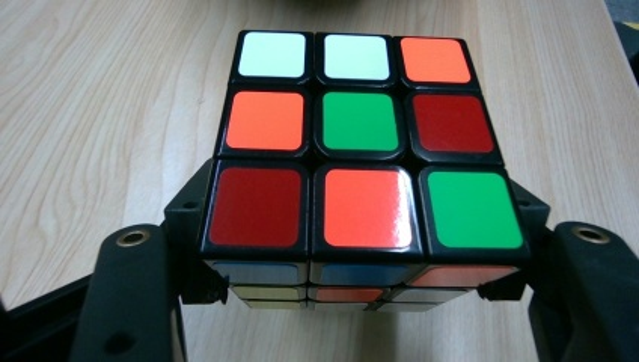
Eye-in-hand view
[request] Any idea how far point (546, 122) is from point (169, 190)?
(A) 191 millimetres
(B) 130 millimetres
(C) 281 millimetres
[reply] (A) 191 millimetres
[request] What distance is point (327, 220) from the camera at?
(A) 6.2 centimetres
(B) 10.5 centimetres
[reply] (A) 6.2 centimetres
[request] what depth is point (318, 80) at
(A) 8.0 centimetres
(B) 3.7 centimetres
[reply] (A) 8.0 centimetres
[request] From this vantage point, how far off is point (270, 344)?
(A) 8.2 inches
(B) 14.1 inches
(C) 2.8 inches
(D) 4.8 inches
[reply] (D) 4.8 inches
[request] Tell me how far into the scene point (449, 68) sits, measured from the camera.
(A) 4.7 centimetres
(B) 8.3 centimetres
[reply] (B) 8.3 centimetres
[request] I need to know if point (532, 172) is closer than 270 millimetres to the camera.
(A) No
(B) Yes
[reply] (B) Yes
